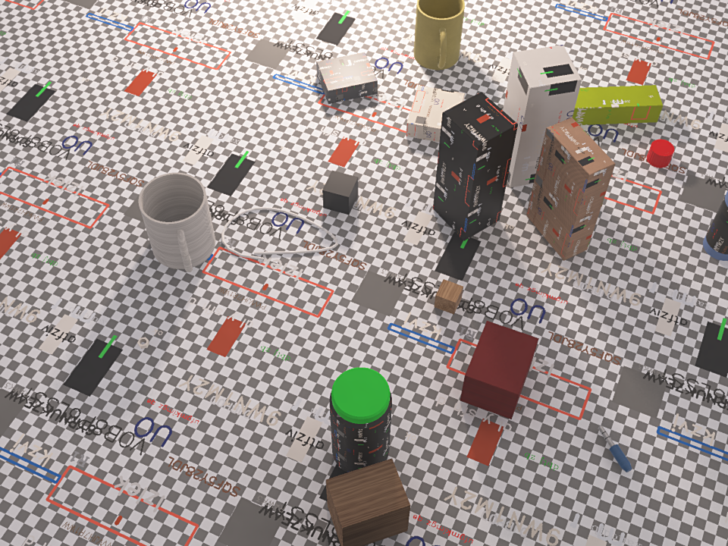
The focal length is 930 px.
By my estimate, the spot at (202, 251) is four feet from the camera.
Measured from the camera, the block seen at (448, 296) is four feet away.
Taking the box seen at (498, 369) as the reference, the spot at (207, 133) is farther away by one foot.
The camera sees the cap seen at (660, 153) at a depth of five feet.
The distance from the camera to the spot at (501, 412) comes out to four feet.
